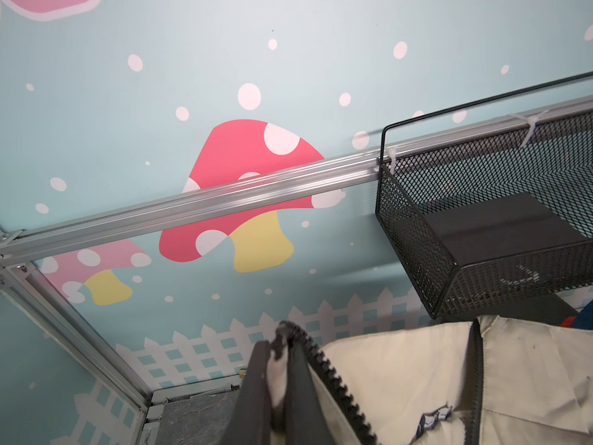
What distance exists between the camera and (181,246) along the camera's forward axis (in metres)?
0.376

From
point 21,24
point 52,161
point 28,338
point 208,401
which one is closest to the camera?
point 21,24

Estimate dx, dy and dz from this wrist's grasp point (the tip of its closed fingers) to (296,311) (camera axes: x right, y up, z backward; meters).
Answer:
(0.006, -0.116, -0.401)

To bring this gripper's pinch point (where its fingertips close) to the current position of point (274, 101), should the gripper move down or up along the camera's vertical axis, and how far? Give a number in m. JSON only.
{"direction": "up", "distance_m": 0.185}

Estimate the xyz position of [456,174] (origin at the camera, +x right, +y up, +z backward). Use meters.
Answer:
(0.214, 0.061, -0.354)

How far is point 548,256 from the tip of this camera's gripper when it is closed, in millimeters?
242

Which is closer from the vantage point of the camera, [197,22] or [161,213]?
[197,22]

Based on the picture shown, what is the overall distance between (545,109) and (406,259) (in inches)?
9.94

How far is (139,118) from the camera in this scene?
0.275 meters

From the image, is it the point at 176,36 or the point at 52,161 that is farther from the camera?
the point at 52,161

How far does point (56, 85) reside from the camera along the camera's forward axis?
0.800 feet

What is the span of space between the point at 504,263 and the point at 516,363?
15.4 centimetres

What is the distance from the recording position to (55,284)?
371 millimetres

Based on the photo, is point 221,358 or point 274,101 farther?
point 221,358

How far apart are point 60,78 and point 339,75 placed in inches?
12.08

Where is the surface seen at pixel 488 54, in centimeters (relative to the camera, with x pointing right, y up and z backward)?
(22.6, 18.7, -31.0)

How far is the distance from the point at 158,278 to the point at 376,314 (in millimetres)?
429

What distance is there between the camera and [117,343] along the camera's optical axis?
18.46 inches

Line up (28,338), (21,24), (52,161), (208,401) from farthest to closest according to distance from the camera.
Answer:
(208,401) > (28,338) > (52,161) > (21,24)

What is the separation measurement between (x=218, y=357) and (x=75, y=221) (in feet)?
1.238

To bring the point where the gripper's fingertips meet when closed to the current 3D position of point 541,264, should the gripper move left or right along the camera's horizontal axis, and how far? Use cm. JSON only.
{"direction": "right", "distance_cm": 20.8}

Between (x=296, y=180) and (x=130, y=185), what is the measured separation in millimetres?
220

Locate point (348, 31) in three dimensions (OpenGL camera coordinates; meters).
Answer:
(0.055, 0.195, -0.272)

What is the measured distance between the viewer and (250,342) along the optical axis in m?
0.528

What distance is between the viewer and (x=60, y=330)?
0.386 meters

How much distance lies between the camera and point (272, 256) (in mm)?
416

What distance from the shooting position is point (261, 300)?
0.467 m
